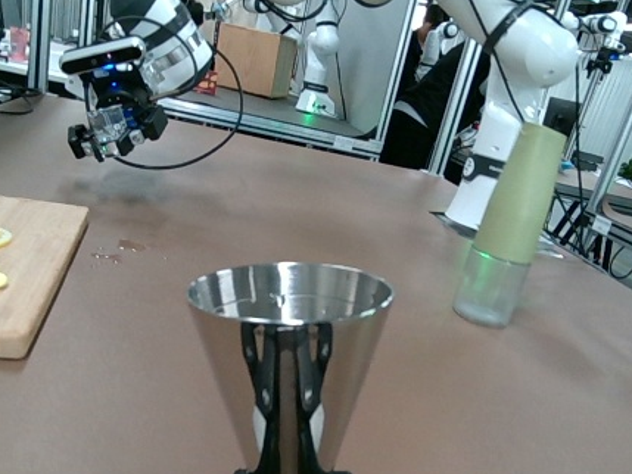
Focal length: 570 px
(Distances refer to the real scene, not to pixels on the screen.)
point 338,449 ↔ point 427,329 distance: 0.514 m
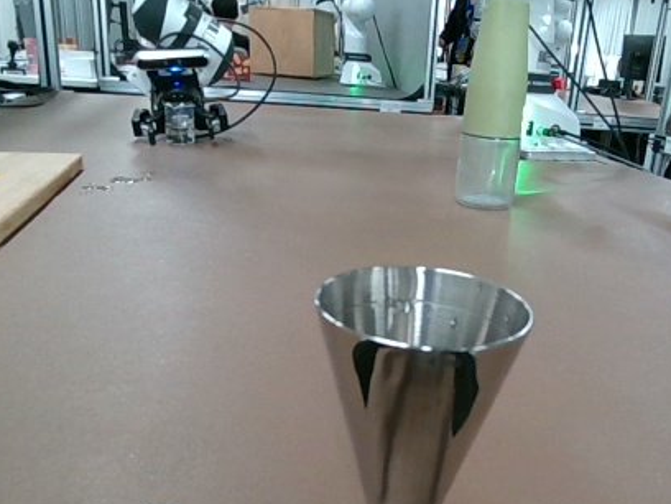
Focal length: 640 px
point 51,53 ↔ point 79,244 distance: 1.377 m
